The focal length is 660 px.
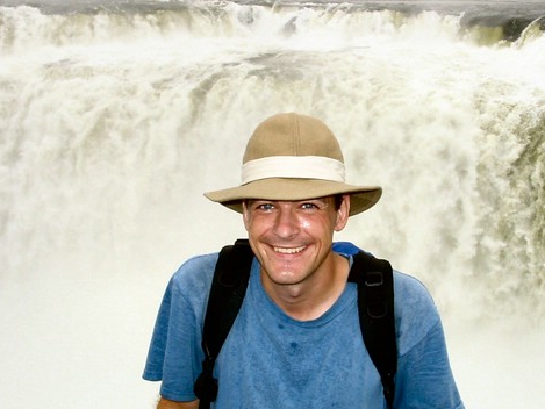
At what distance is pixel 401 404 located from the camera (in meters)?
1.46

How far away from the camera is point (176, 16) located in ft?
43.2

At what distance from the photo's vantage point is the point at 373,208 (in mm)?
7538

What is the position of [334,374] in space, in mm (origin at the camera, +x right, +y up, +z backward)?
(127, -351, -1374)

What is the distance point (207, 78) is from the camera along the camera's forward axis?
893cm

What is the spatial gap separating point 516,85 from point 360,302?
23.9 feet

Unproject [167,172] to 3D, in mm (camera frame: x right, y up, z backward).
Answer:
(-1337, 410, -8545)

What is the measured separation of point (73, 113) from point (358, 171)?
149 inches

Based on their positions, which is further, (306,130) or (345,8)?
(345,8)

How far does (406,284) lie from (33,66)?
372 inches

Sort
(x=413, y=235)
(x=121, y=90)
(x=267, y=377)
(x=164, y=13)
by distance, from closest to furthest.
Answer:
(x=267, y=377) → (x=413, y=235) → (x=121, y=90) → (x=164, y=13)

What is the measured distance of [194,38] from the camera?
12.9 m

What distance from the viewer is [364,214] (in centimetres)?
754

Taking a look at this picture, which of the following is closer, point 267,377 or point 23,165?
point 267,377

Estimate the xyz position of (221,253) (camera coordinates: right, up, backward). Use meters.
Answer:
(-0.12, -0.11, -1.53)

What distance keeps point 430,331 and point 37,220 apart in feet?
26.1

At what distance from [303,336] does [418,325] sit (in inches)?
9.7

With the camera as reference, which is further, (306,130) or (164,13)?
(164,13)

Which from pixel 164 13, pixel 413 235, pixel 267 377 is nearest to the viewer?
pixel 267 377

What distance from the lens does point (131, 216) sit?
8.54 meters

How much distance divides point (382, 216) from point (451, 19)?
21.2ft

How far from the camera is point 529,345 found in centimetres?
643

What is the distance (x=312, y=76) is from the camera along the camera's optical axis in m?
8.75
